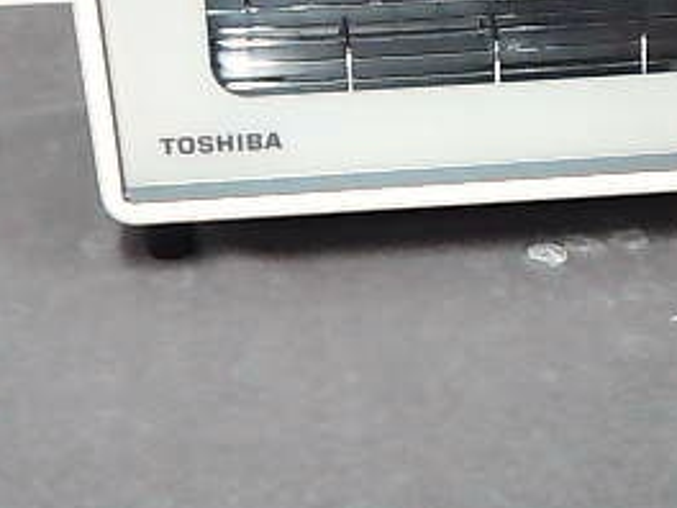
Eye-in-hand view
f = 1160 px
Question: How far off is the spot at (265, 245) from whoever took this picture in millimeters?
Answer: 444

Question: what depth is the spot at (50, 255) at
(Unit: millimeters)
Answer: 440

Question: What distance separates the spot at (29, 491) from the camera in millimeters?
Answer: 321

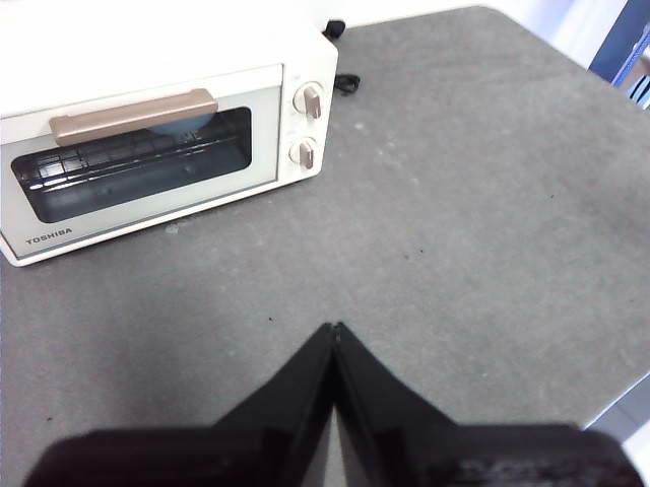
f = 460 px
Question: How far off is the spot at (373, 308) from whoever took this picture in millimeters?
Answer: 525

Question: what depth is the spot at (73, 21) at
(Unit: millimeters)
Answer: 447

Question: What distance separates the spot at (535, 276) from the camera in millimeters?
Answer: 588

